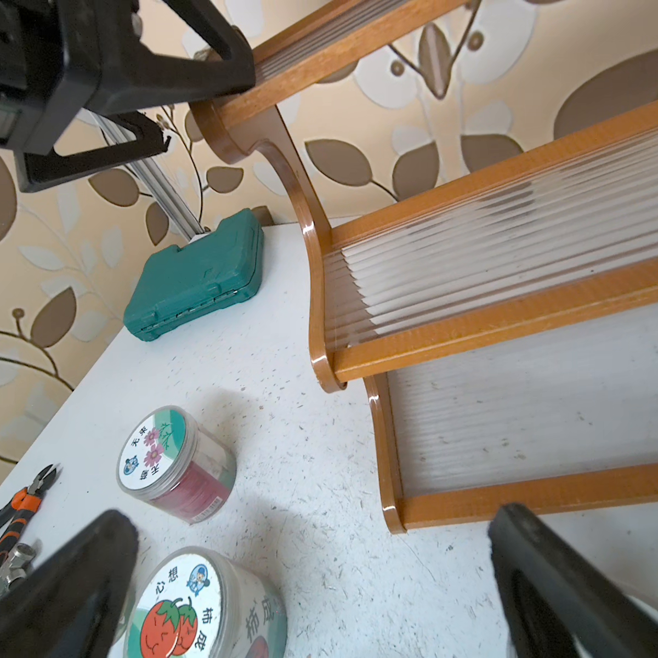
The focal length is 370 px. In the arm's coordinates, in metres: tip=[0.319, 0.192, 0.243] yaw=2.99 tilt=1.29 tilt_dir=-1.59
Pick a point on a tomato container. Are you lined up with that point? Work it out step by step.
Tomato container: pixel (192, 609)
Where the gripper would land, going straight down: (455, 653)
Gap right in the picture ≈ -0.151 m
Gap up in the picture ≈ 0.017 m
Picture right, in the arm's axes = (cos(yaw), sin(yaw)) = (cos(2.99), sin(2.99)) = (-0.989, 0.151)
Picture up, in the arm's axes = (-sin(yaw), cos(yaw)) = (-0.151, -0.989)
Move = gap right · picture right + gap up · picture up = -0.151 · (-0.989, 0.151) + 0.017 · (-0.151, -0.989) = (0.147, -0.040) m
Target = tip + move = (0.319, 0.192) + (0.147, -0.040) = (0.466, 0.152) m
Length of the move = √(0.147² + (-0.040)²) = 0.152 m
Lined up (within 0.02 m)? 0.152 ≥ 0.02, so no
